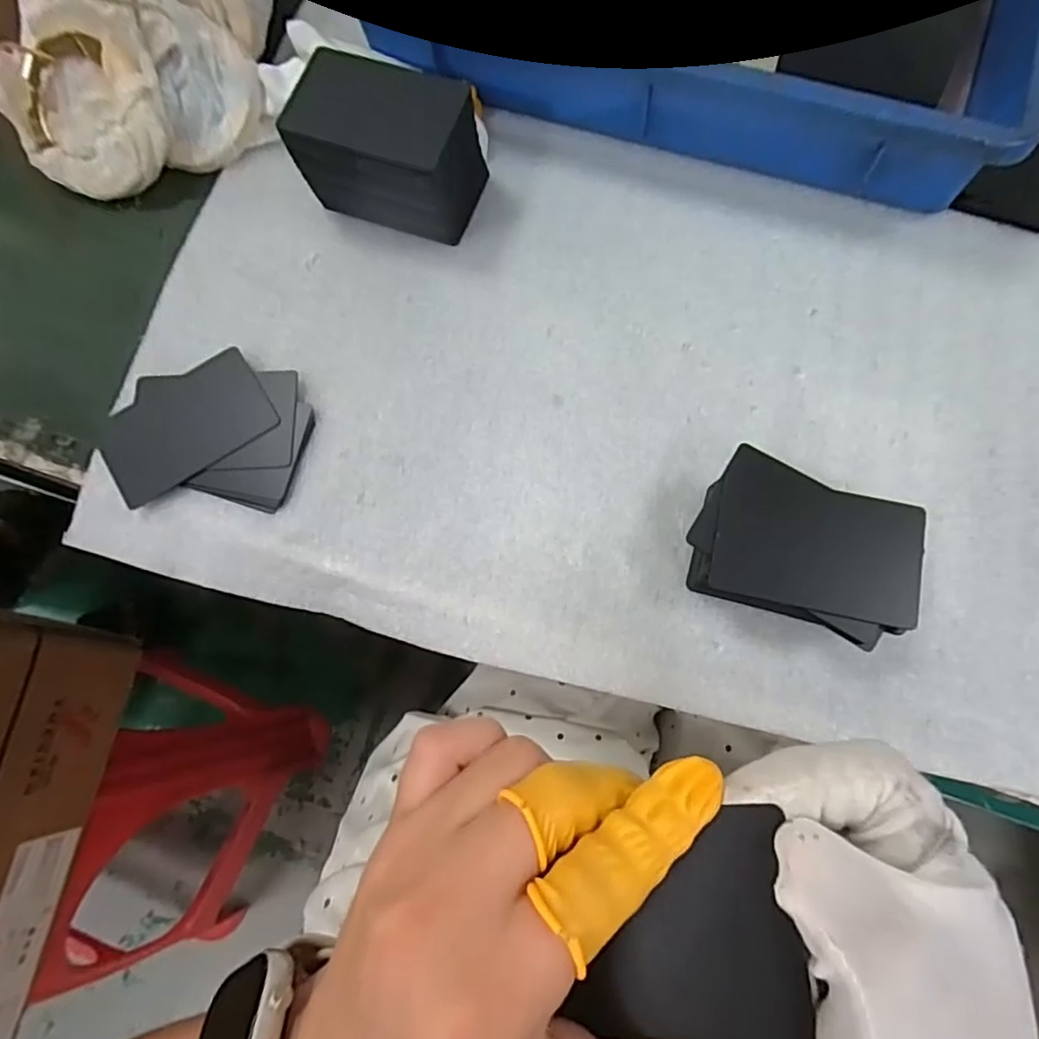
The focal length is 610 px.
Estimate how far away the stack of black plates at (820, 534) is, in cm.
27.7
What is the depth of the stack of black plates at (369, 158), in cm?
32.3
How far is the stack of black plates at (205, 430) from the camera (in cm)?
31.3
